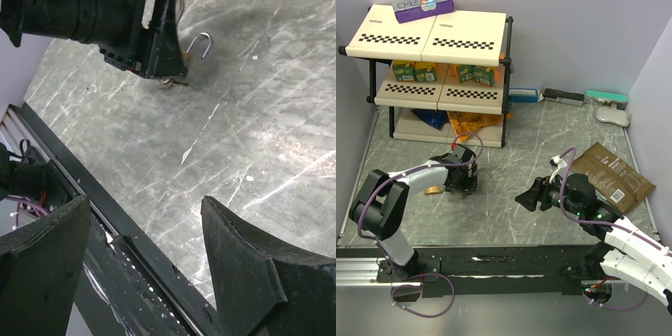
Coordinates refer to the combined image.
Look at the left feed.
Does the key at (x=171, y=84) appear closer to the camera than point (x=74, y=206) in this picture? no
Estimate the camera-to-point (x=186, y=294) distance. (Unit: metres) around 0.313 m
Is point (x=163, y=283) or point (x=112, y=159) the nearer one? point (x=163, y=283)
